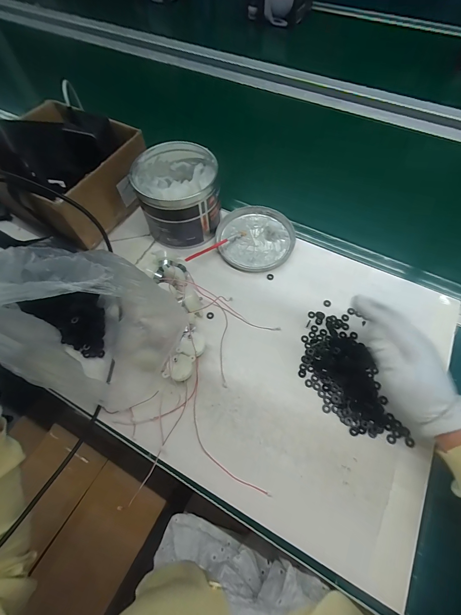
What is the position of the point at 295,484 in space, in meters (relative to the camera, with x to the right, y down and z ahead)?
(0.073, 0.198, 0.313)

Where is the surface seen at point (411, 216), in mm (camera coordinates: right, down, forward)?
(538, -268, 830)

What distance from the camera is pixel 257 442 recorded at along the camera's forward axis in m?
0.33

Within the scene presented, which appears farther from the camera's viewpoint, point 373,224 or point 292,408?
point 373,224

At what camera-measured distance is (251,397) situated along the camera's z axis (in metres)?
0.36

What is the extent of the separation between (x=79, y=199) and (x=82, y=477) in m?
0.48

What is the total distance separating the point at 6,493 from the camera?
273mm

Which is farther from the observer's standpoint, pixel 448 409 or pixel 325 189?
pixel 325 189

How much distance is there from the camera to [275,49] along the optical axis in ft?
2.97

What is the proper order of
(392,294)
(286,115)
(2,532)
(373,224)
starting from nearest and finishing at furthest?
(2,532)
(392,294)
(286,115)
(373,224)

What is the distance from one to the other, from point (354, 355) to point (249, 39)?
1.08 meters

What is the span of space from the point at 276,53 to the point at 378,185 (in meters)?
0.55

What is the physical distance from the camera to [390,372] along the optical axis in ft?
0.93

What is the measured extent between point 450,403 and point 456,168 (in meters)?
0.75

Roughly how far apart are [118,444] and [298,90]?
0.89 m

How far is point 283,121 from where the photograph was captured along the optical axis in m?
0.79

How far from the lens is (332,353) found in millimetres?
376

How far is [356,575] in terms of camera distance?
0.27m

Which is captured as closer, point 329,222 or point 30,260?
point 30,260

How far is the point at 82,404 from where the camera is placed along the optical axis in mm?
329

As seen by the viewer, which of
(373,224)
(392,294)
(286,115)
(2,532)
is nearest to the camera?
(2,532)

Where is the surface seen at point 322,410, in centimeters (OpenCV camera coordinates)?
(11.5, 12.9, 34.9)

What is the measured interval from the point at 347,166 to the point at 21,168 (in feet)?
2.71
